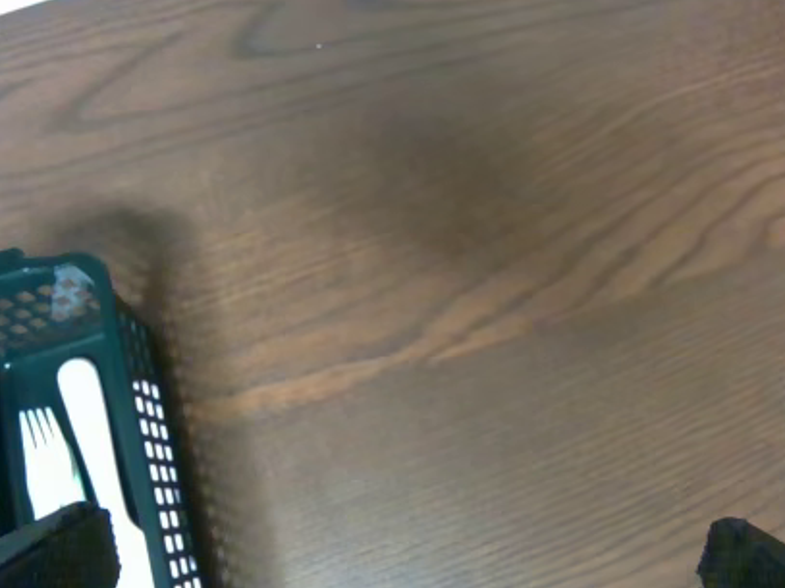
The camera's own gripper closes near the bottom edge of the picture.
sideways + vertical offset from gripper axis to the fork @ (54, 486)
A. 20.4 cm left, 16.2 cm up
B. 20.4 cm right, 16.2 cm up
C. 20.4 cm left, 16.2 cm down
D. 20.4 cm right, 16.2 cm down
C. 20.4 cm left, 16.2 cm down
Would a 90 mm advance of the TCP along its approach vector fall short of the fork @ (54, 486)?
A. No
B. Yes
B. Yes
